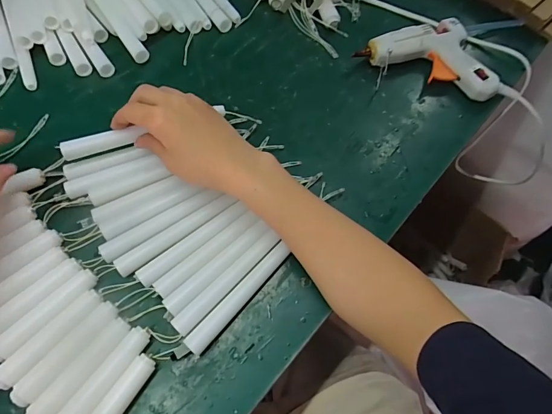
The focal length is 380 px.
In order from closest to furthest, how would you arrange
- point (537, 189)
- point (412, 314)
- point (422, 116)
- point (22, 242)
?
point (412, 314), point (22, 242), point (422, 116), point (537, 189)

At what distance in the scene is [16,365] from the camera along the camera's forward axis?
285 mm

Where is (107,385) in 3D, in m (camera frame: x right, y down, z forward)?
(-0.125, 0.133, 0.280)

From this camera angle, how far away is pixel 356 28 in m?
0.45

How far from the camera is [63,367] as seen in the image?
285 millimetres

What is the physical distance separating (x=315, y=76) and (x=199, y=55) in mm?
135

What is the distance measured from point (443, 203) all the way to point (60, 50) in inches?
34.58

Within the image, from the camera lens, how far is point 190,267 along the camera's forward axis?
0.32 metres

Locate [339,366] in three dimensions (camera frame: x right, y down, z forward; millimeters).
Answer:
(90, 224, 528)

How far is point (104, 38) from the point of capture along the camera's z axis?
0.43m

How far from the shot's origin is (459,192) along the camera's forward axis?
2.991ft

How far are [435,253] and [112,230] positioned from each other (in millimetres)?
931

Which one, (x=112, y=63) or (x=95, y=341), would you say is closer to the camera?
(x=95, y=341)

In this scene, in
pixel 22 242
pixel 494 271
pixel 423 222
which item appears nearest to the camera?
pixel 22 242

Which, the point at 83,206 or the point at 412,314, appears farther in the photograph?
the point at 83,206

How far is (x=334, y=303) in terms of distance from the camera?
0.30 m

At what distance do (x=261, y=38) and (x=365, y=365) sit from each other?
0.45 m

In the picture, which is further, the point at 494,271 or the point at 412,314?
the point at 494,271

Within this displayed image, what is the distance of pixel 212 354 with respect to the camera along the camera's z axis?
0.30 meters

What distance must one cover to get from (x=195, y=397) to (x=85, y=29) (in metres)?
0.38

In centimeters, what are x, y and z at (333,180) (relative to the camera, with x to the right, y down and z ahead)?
(5.6, -2.6, 36.3)

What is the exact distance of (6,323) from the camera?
0.970ft

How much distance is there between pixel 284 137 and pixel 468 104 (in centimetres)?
20.1
